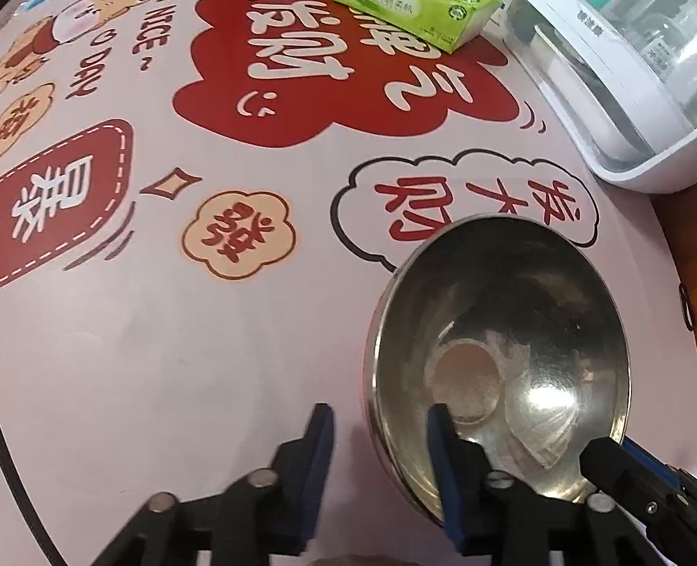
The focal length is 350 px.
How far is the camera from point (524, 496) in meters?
0.060

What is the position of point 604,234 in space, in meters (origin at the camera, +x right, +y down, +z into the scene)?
(0.208, -0.047, 0.225)

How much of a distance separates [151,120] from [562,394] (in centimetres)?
27.2

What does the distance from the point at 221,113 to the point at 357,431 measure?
0.648 ft

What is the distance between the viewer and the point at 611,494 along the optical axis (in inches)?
3.29

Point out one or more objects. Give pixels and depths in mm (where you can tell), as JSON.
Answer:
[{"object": "large steel bowl", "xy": [496, 363], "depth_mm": 124}, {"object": "green tissue pack", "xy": [411, 2]}, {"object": "pink printed table", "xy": [153, 373], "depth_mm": 136}, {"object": "white covered rack", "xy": [652, 65]}]

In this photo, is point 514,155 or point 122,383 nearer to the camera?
point 122,383

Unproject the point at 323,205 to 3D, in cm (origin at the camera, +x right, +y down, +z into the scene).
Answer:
(-1.3, -4.1, 17.8)

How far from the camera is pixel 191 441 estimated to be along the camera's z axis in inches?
5.13

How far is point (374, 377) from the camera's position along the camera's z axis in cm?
8.9

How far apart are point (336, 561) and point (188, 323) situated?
0.430 feet

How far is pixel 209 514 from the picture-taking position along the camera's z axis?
0.066 metres

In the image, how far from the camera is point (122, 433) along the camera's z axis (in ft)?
0.406

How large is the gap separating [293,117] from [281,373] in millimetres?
150

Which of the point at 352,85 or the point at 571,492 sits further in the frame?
the point at 352,85

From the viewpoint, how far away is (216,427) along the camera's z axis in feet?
0.441

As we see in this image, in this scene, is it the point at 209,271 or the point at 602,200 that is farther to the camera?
the point at 602,200

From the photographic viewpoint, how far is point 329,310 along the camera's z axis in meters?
0.161
